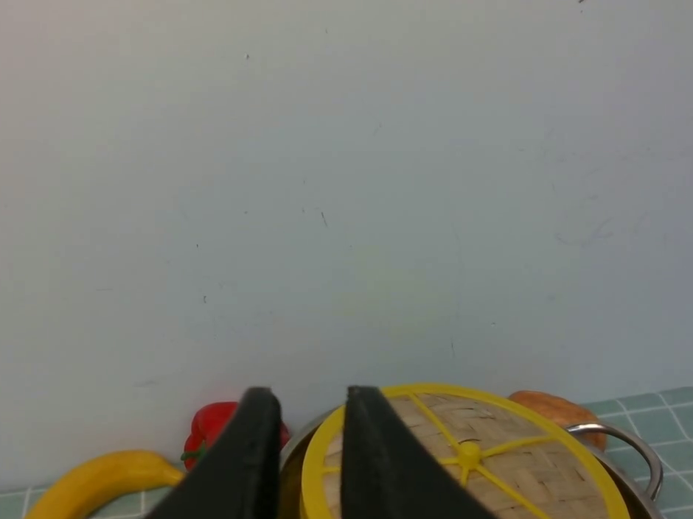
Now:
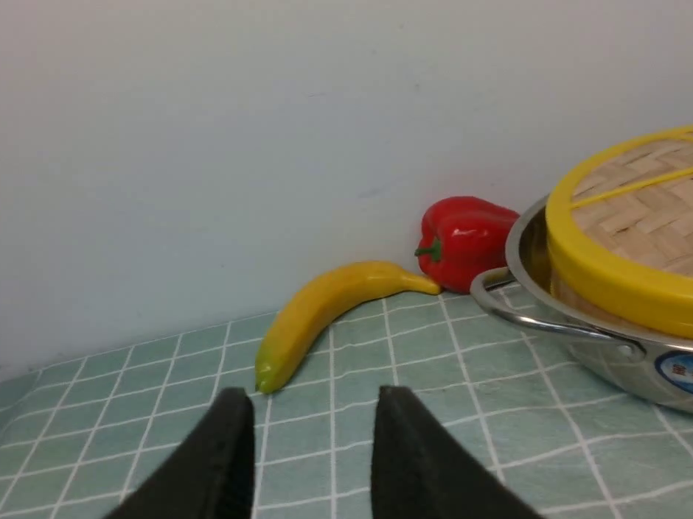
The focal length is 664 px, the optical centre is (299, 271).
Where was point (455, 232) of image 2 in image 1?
hidden
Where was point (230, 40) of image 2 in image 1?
[20, 228]
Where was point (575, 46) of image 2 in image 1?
[350, 287]
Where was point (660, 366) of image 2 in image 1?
out of view
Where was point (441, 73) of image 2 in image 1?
[231, 291]
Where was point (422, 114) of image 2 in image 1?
[208, 322]
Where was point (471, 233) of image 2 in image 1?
hidden
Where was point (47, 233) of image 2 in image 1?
out of view
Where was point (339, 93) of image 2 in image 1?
[129, 293]
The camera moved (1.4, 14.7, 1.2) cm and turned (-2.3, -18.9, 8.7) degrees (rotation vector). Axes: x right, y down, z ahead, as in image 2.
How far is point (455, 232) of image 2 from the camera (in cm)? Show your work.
Match in image 1: hidden, so can't triangulate
Estimated depth ≈ 52.1 cm
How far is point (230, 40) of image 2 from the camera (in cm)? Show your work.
Match in image 1: (20, 228)
Lens distortion: small
Without the rotation = (20, 228) rotated by (2.3, 18.9, -8.7) degrees = (248, 229)
Shift in y = 229 − 40 = 189 px
Pixels from centre = 229 − 271 = -42 px
Depth = (focal length × move down − pixels from centre × move ahead) / shift = (664 × 14.7 − (-42) × 1.2) / 189 = (9760.8 − (-50.4)) / 189 = 9811.2 / 189 = 51.9 cm
